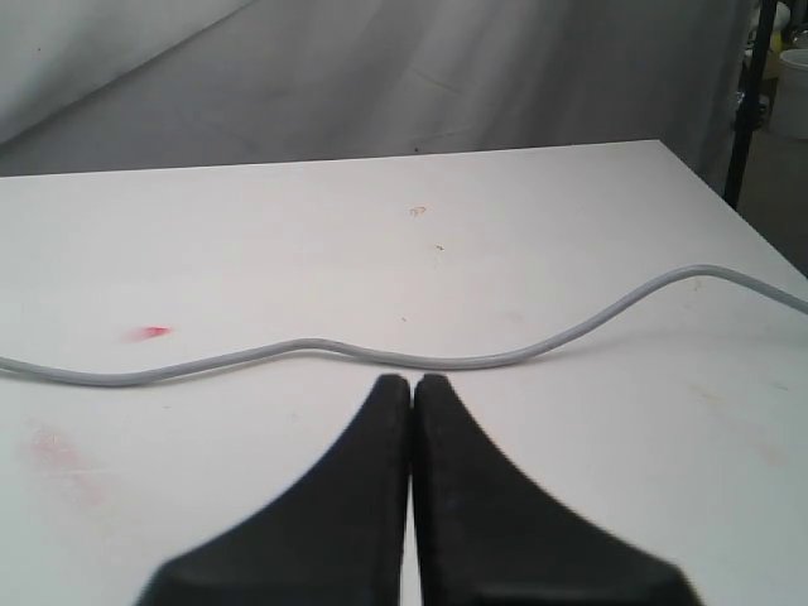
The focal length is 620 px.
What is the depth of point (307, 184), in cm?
63.1
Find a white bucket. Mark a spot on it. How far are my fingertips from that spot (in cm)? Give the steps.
Where the fingertips would meet: pixel (411, 454), depth ≈ 12.0 cm
White bucket: pixel (789, 116), depth ≈ 262.5 cm
Ahead = object depth − fingertip depth = 262.5 − 12.0 = 250.5 cm
Right of the fingertips ≈ 161.4 cm
Down from the fingertips ≈ -71.3 cm
Total distance = √(ahead² + right² + down²) = √(250.5² + 161.4² + (-71.3)²) = 306.4 cm
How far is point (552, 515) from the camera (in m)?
0.069
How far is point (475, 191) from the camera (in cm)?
60.7
